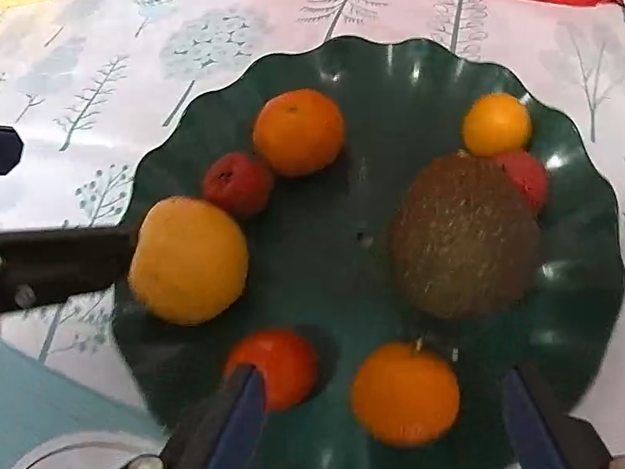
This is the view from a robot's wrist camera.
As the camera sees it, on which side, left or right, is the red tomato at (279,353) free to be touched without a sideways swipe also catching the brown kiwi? Left
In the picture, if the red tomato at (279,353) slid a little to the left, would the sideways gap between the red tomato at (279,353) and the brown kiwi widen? Yes
